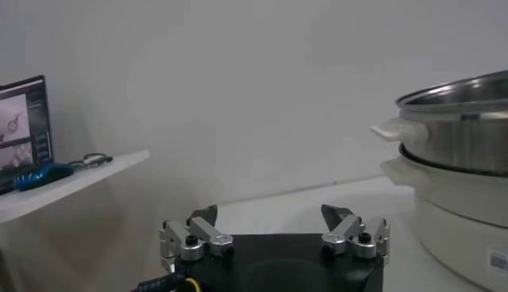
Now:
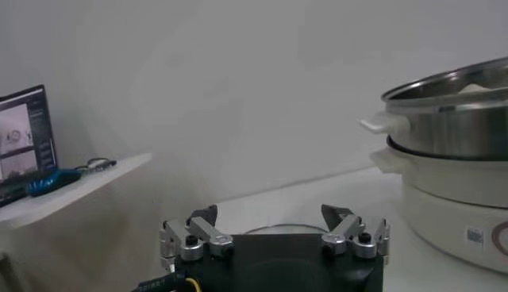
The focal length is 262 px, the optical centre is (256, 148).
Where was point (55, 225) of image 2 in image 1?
[49, 220]
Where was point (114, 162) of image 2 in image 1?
[110, 158]
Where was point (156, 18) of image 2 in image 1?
[162, 13]
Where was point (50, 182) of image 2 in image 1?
[39, 176]
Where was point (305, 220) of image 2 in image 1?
[306, 228]
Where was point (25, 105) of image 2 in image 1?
[24, 96]
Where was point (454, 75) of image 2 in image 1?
[477, 82]
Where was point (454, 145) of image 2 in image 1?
[478, 158]
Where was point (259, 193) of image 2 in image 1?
[260, 198]
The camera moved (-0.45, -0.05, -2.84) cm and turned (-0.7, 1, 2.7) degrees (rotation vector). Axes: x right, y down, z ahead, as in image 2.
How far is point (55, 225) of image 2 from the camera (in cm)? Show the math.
In image 1: (49, 220)
Lens distortion: small
Corrected for the turn = (49, 220) rotated by (0.7, -1, -2.7) degrees = (46, 227)
Parallax in x = 46 - 55 = -9 px, too small to triangulate
Depth ≈ 86.3 cm
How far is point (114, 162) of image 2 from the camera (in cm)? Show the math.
In image 1: (110, 158)
Lens distortion: small
Corrected for the turn = (110, 158) rotated by (0.7, -1, -2.7) degrees = (105, 162)
Parallax in x = 105 - 114 = -9 px, too small to triangulate
Depth ≈ 63.1 cm
